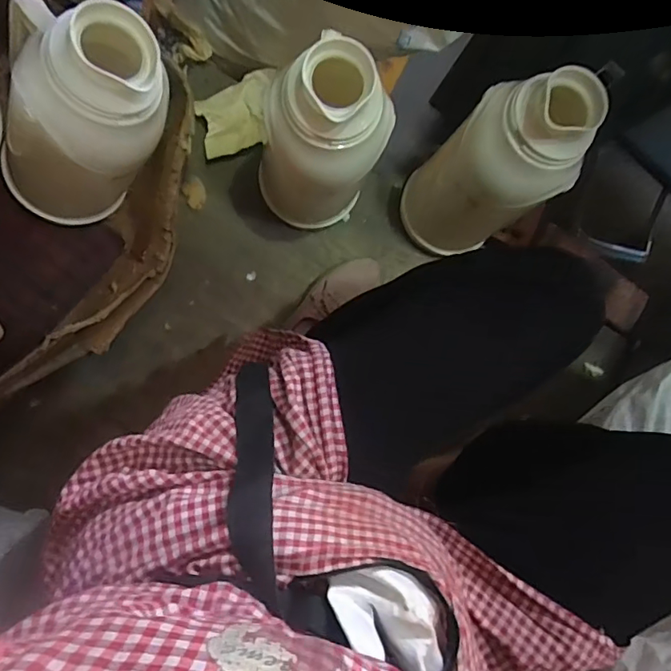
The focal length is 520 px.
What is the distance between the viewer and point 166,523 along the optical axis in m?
0.358

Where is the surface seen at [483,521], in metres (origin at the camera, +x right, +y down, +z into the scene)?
(0.204, 0.257, 0.712)

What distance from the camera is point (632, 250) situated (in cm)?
103.8

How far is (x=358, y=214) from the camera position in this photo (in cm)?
87.2

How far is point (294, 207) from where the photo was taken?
0.806 meters

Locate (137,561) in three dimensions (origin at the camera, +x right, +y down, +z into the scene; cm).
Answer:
(-13.5, 15.4, 35.1)

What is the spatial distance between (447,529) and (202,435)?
230 mm

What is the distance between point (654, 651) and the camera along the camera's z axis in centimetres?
49.8

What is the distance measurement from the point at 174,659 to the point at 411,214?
2.432ft

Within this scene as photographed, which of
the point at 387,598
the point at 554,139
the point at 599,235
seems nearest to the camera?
the point at 387,598

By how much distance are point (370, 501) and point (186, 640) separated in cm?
21.0

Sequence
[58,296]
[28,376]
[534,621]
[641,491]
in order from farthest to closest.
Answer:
[58,296] > [28,376] > [641,491] > [534,621]

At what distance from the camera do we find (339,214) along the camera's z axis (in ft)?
2.741

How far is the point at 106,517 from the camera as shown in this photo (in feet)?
1.283

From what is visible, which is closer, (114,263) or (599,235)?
(114,263)

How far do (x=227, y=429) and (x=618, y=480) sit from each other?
0.395 meters

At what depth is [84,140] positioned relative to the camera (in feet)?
1.662

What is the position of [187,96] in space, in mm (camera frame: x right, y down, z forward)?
(-185, -299, 645)

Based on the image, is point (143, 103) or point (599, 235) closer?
point (143, 103)

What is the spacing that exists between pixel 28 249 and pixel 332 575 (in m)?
0.652

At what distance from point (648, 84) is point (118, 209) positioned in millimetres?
715

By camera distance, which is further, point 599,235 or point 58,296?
point 599,235

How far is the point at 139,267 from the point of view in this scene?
733 mm
